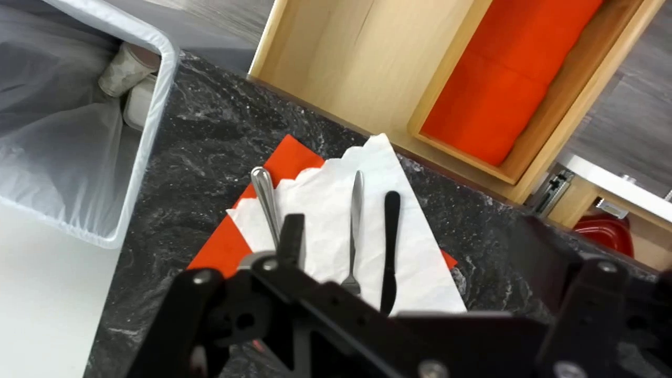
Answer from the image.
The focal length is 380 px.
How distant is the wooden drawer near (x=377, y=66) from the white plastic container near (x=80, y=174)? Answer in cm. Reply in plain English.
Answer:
Measured point to point, the white plastic container near (x=80, y=174) and the wooden drawer near (x=377, y=66) are 58.3 centimeters apart.
